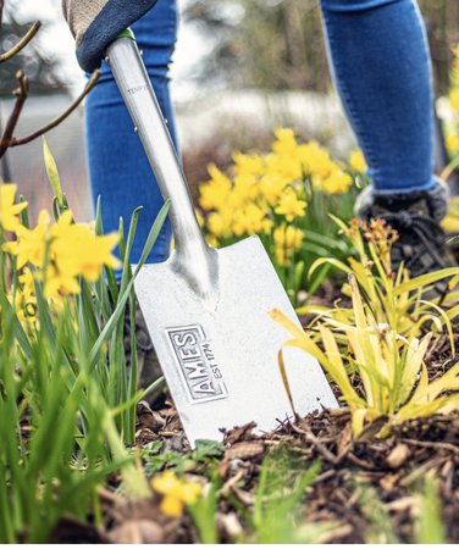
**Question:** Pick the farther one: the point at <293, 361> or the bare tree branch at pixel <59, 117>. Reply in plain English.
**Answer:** Out of the point at <293, 361> and the bare tree branch at pixel <59, 117>, the one further from the camera is the point at <293, 361>.

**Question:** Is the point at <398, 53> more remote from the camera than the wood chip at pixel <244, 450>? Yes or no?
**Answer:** Yes

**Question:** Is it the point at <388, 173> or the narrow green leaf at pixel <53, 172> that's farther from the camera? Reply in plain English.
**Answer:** For the point at <388, 173> versus the narrow green leaf at pixel <53, 172>, the deeper object is the point at <388, 173>.

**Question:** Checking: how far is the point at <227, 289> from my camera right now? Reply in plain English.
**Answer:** The distance from the camera to the point at <227, 289> is 1020 mm.

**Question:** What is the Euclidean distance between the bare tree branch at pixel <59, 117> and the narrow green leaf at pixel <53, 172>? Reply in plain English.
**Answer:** The segment joining the bare tree branch at pixel <59, 117> and the narrow green leaf at pixel <53, 172> has a length of 151 mm.

